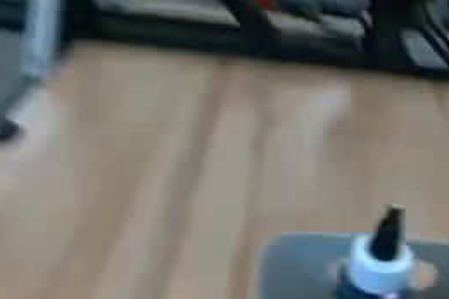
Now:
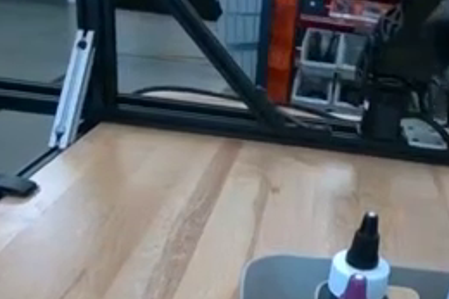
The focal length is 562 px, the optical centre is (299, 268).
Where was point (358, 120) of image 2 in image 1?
[358, 33]
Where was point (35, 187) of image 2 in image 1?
[16, 129]
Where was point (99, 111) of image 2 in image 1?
[75, 26]
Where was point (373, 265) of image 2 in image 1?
[396, 255]
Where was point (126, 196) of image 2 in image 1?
[116, 135]
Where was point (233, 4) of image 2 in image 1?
out of view
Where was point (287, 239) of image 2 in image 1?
[290, 182]
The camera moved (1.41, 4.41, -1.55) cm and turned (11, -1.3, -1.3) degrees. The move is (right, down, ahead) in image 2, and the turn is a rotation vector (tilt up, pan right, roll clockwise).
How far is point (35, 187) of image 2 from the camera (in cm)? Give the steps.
In image 1: (16, 129)
Lens distortion: small
With the camera's turn undone = (16, 129) rotated by (-11, 1.3, 1.3) degrees = (42, 235)
Parallax in y = 235 - 187 = 48 px
Pixels from centre = 235 - 268 = -33 px
Depth = (focal length * move down - pixels from centre * move ahead) / parallax = (562 * 4.41 - (-33) * (-1.55)) / 48 = (2478.42 - 51.15) / 48 = 2427.27 / 48 = 50.6 cm
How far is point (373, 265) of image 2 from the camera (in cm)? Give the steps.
In image 1: (396, 255)
Lens distortion: small
With the camera's turn undone = (396, 255) rotated by (-11, 1.3, 1.3) degrees = (410, 366)
Parallax in y = 366 - 265 = 101 px
Pixels from centre = 366 - 268 = 98 px
Depth = (focal length * move down - pixels from centre * move ahead) / parallax = (562 * 4.41 - 98 * (-1.55)) / 101 = (2478.42 - (-151.9)) / 101 = 2630.32 / 101 = 26.0 cm
